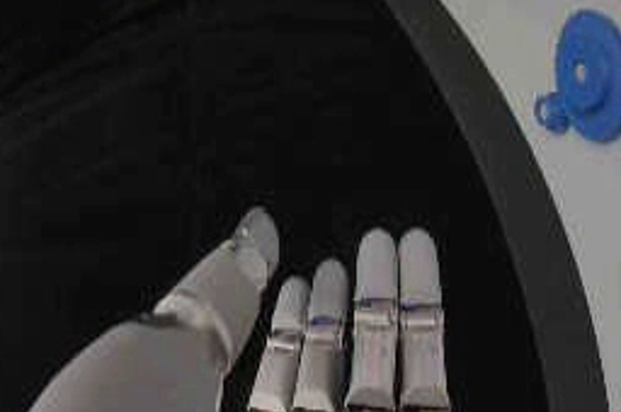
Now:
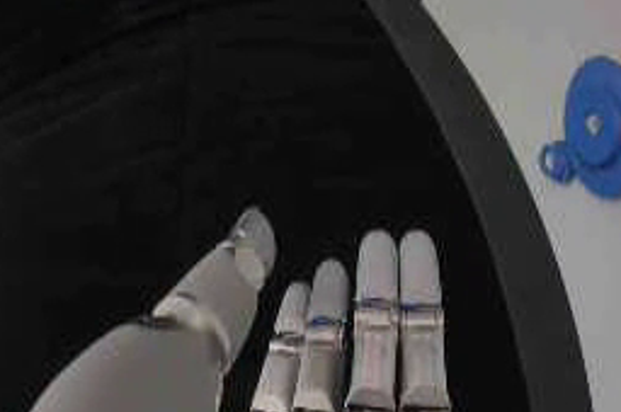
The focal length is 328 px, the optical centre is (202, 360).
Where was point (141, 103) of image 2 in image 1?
[144, 89]
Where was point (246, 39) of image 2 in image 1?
[245, 20]
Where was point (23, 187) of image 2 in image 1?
[29, 180]
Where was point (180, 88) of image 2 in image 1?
[182, 72]
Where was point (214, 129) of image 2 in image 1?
[217, 110]
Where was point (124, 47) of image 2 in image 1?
[124, 35]
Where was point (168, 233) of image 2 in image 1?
[176, 215]
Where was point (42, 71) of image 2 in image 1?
[43, 65]
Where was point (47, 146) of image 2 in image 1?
[51, 138]
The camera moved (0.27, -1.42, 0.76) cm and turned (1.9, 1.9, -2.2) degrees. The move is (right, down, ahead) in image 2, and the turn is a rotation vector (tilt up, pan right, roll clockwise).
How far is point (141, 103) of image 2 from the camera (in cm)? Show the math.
Same point in image 1: (144, 89)
Lens distortion: too large to triangulate
Depth by eye ≈ 81.7 cm
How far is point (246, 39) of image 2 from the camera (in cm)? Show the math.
Same point in image 1: (245, 20)
Lens distortion: too large to triangulate
Depth by eye ≈ 76.3 cm
